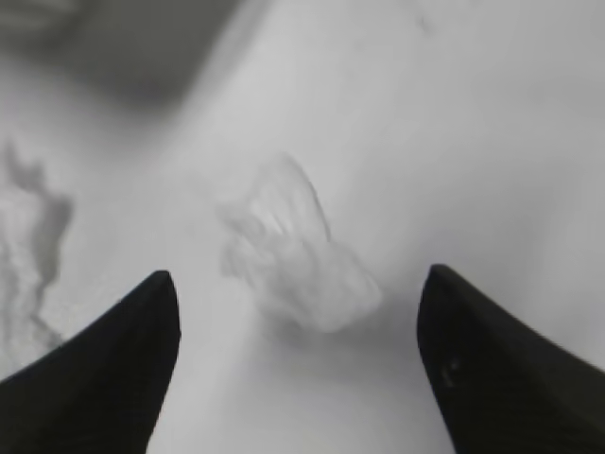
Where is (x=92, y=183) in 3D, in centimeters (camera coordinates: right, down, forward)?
(-10.7, -1.3, 23.4)

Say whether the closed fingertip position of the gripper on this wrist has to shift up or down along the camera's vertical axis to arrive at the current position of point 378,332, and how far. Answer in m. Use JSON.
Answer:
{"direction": "down", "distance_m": 0.035}

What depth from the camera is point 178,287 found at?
23.4cm

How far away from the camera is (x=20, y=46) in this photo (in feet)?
0.75

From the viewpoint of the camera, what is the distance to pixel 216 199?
0.744 feet

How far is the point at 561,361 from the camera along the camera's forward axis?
7.8 cm

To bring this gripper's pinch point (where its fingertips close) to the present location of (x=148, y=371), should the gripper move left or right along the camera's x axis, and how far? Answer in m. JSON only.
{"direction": "left", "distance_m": 0.032}

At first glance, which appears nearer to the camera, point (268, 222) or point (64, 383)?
point (64, 383)

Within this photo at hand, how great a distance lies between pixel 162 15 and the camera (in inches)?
8.74

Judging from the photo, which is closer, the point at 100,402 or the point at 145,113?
the point at 100,402

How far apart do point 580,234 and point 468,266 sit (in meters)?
0.05

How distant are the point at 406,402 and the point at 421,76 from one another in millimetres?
159

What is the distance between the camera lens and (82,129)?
233mm

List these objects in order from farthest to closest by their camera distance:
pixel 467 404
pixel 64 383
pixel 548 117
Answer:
pixel 548 117, pixel 467 404, pixel 64 383

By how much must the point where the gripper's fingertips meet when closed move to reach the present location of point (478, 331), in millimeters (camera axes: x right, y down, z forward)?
(34, -2, -33)

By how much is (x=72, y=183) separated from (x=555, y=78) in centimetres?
23.8

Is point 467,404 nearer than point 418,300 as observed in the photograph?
Yes

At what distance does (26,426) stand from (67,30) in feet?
0.71

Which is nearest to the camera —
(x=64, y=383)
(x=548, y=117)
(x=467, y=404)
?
(x=64, y=383)

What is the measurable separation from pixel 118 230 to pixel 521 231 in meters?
0.20

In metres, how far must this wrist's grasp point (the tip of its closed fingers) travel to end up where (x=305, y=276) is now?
0.11

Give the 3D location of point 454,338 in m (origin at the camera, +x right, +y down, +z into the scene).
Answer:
(0.031, 0.027, 0.098)

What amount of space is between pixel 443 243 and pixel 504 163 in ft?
0.15

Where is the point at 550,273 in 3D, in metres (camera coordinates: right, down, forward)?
(0.115, 0.030, 0.218)

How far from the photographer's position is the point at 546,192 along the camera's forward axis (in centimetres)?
21.8

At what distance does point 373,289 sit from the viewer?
0.23 metres

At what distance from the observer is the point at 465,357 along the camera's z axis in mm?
93
